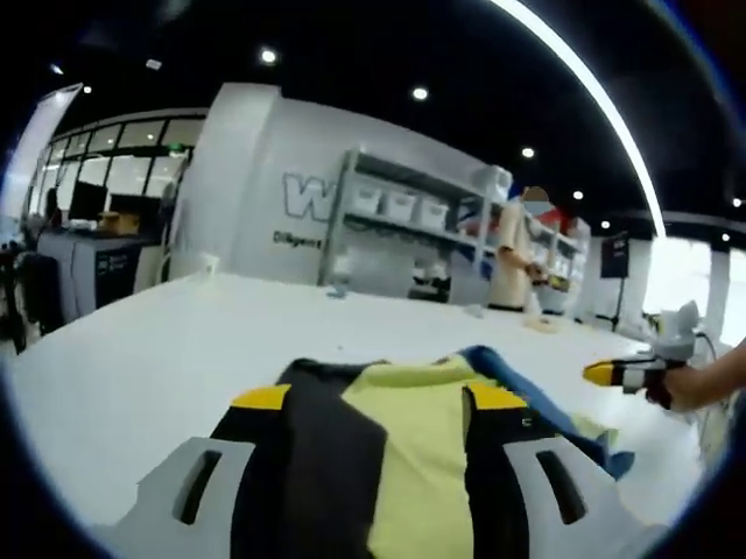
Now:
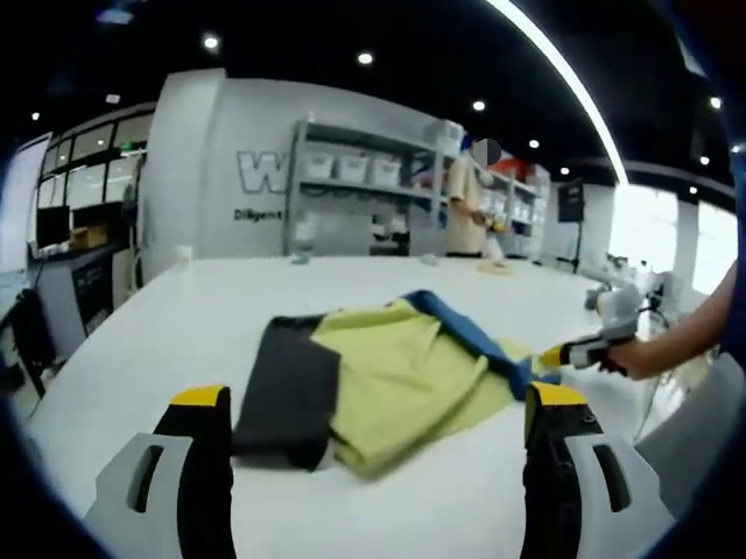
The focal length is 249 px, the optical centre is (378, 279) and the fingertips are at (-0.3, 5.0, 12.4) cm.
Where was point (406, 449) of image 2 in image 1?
out of view
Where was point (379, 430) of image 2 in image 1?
[430, 542]
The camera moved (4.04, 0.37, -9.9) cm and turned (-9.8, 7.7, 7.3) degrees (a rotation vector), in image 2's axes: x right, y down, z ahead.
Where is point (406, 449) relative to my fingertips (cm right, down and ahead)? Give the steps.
Match in image 1: out of view, so can't triangulate
Depth ~ 19.0 cm
Right of the camera ~ 2.5 cm
Down from the camera ~ 15.8 cm
Offset = (right, down, depth) - fingertips = (2.5, 15.8, 19.0) - (-0.3, 5.0, 12.4) = (2.8, 10.8, 6.6) cm
Between the fingers? no
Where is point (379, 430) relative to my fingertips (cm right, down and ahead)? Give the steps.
Match in image 1: (430, 542)
Lens distortion: too large to triangulate
Depth ~ 20.4 cm
Right of the camera ~ 0.1 cm
Down from the camera ~ 14.3 cm
Offset = (right, down, depth) - fingertips = (0.1, 14.3, 20.4) - (-0.3, 5.0, 12.4) = (0.4, 9.3, 8.0) cm
Between the fingers? no
